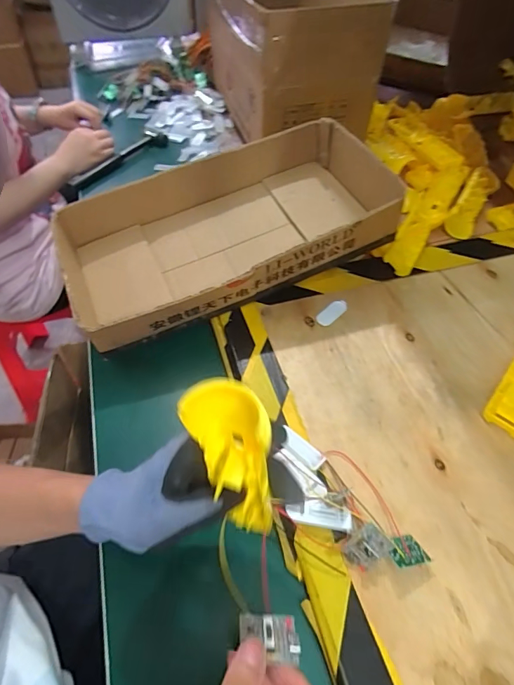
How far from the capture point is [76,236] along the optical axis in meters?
0.567

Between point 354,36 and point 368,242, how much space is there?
1.094ft

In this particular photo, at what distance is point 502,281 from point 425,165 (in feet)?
0.919

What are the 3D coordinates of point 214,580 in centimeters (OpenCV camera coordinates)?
(-3.8, 19.8, 36.6)

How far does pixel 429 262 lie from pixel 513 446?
27.0cm

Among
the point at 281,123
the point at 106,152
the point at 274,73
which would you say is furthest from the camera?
the point at 106,152

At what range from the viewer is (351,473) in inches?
16.13

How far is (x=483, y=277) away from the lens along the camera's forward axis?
0.584m

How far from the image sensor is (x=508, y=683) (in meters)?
0.327

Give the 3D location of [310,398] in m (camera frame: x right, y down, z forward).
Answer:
(0.056, 0.056, 0.456)

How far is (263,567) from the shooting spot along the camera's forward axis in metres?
0.371

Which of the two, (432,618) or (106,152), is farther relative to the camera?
(106,152)

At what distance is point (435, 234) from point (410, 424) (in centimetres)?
34.5

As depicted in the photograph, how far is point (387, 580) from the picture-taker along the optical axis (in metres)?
0.359

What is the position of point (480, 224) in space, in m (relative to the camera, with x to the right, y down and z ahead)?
(0.358, -0.197, 0.665)

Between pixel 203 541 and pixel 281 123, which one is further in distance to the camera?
pixel 281 123

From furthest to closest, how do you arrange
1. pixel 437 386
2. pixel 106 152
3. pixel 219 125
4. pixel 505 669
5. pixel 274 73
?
1. pixel 219 125
2. pixel 106 152
3. pixel 274 73
4. pixel 437 386
5. pixel 505 669

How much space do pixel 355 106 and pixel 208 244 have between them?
36.1cm

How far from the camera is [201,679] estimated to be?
0.332 m

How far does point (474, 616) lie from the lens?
0.350 metres

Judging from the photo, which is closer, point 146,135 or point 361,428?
point 361,428

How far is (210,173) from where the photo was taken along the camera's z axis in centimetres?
59.4

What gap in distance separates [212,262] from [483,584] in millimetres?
447
